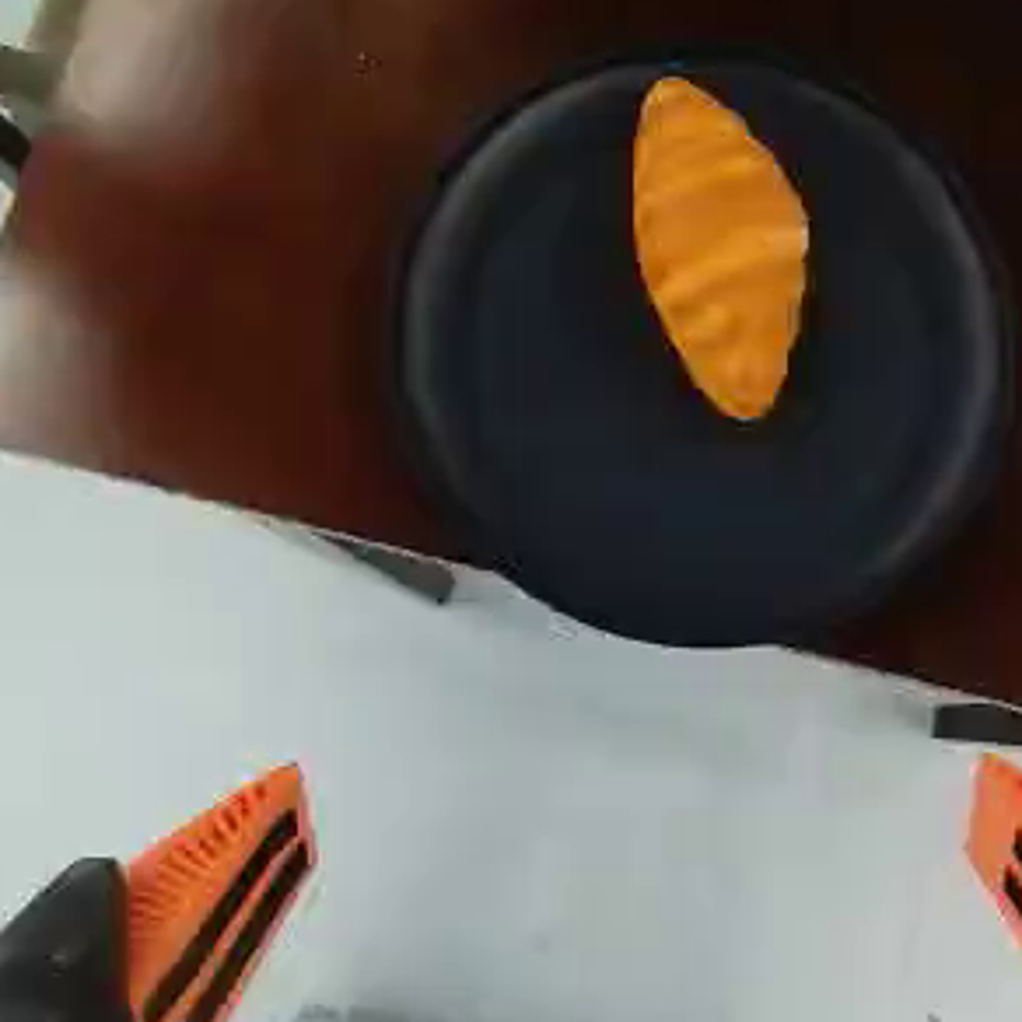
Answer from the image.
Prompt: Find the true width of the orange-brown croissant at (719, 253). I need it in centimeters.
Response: 6.3

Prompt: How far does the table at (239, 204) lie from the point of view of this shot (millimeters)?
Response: 349

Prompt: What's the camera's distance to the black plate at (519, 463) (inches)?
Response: 13.2

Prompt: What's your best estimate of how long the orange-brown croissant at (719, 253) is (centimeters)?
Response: 11.6

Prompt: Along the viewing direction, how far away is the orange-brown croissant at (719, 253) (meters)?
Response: 0.304

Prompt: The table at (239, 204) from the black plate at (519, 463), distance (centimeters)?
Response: 16.3

